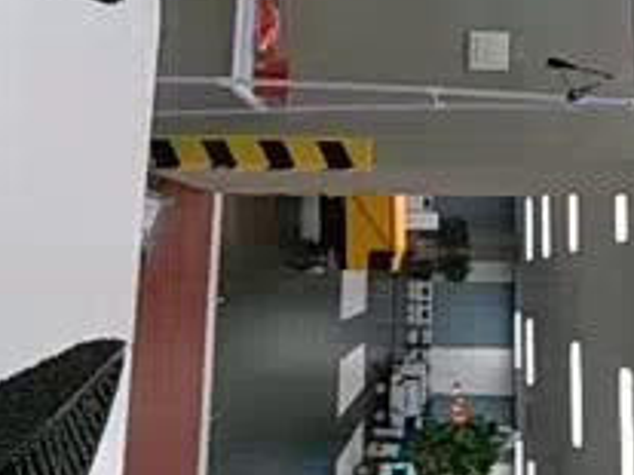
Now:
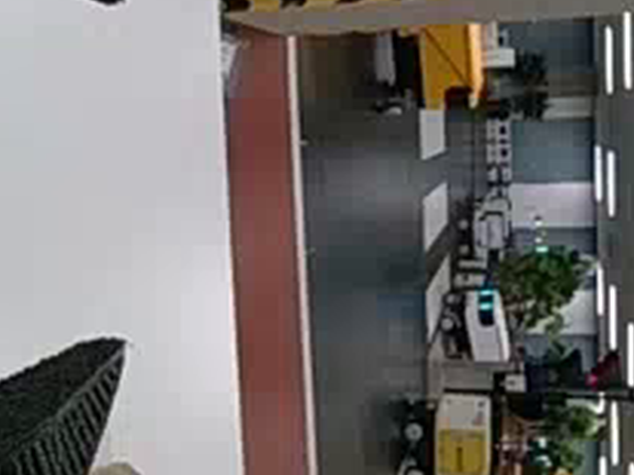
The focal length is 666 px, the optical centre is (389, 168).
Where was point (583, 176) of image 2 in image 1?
[503, 342]
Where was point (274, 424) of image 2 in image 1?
out of view
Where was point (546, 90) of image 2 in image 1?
[468, 253]
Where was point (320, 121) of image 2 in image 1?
[239, 278]
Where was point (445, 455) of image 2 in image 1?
out of view
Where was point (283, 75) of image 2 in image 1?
[206, 230]
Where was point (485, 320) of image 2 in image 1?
out of view
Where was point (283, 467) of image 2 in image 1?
out of view
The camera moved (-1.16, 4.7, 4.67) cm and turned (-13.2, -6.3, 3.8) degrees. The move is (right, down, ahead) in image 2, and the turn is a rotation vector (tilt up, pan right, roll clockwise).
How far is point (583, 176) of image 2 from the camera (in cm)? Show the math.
Same point in image 1: (503, 342)
Lens distortion: small
With the camera's turn undone = (503, 342) rotated by (13.2, 6.3, -3.8) degrees = (582, 177)
Shift in x = 582 − 583 = -1 px, too small to triangulate
Depth by eye ≈ 940.7 cm
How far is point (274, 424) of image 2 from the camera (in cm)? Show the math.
Same point in image 1: out of view, so can't triangulate
Depth by eye ≈ 287.2 cm
